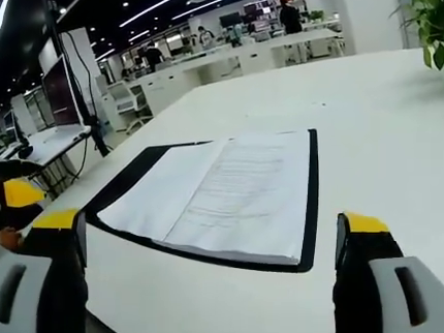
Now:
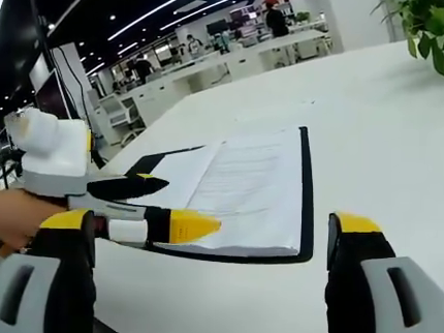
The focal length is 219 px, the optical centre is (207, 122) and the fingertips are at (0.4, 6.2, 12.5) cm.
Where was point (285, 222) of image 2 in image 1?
[287, 230]
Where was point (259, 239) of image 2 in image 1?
[260, 246]
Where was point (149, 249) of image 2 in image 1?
[149, 246]
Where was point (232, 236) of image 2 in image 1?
[234, 239]
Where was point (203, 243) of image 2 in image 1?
[204, 245]
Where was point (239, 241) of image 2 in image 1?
[240, 246]
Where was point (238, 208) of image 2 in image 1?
[240, 210]
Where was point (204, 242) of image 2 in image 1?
[205, 244]
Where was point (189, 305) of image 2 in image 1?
[187, 307]
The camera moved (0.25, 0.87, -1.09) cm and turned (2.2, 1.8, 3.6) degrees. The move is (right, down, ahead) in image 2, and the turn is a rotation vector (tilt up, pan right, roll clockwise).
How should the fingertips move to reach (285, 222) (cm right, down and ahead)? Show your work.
Same point in image 1: (287, 230)
Lens distortion: too large to triangulate
Depth by eye: about 23.4 cm
Right of the camera: about 9.5 cm
Down from the camera: about 12.2 cm
From the fingertips = (right, down, depth) - fingertips = (9.5, 12.2, 23.4) - (0.4, 6.2, 12.5) = (9.1, 6.0, 10.9) cm
Between the fingers? no
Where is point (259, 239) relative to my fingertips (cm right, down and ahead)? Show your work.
Same point in image 1: (260, 246)
Lens distortion: too large to triangulate
Depth by eye: about 22.5 cm
Right of the camera: about 6.2 cm
Down from the camera: about 13.7 cm
From the fingertips = (right, down, depth) - fingertips = (6.2, 13.7, 22.5) - (0.4, 6.2, 12.5) = (5.8, 7.5, 10.0) cm
Between the fingers? no
